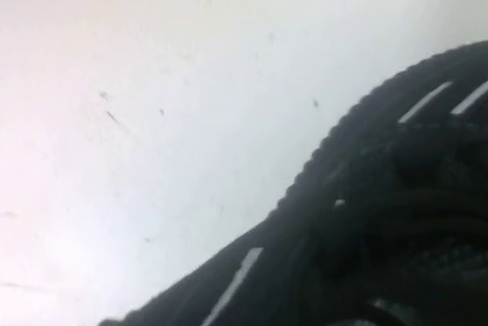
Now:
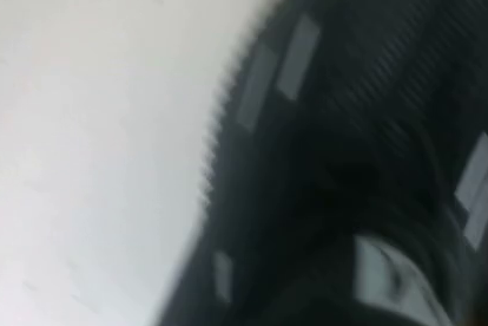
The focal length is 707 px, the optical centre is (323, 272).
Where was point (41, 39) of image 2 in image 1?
[211, 115]
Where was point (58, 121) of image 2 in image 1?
[194, 190]
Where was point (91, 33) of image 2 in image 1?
[255, 125]
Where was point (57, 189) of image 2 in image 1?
[166, 250]
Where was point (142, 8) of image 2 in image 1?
[307, 121]
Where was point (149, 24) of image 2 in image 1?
[307, 136]
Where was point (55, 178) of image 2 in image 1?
[169, 240]
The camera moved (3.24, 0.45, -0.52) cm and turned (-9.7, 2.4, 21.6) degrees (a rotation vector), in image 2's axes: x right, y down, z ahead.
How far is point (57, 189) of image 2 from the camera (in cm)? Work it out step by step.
In image 1: (166, 250)
Lens distortion: small
Corrected for the turn = (166, 250) rotated by (9.7, -2.4, -21.6) degrees = (113, 197)
Parallax in x = 113 - 57 = 56 px
Pixels from centre = 113 - 323 = -210 px
Depth = (focal length * move right - pixels from centre * move ahead) / parallax = (707 * 3.24 - (-210) * (-0.52)) / 56 = (2290.68 - 109.2) / 56 = 2181.48 / 56 = 39.0 cm
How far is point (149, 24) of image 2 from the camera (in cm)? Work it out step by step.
In image 1: (307, 136)
Lens distortion: small
Corrected for the turn = (307, 136) rotated by (9.7, -2.4, -21.6) degrees = (202, 31)
Parallax in x = 202 - 149 = 53 px
Pixels from centre = 202 - 323 = -121 px
Depth = (focal length * move right - pixels from centre * move ahead) / parallax = (707 * 3.24 - (-121) * (-0.52)) / 53 = (2290.68 - 62.92) / 53 = 2227.76 / 53 = 42.0 cm
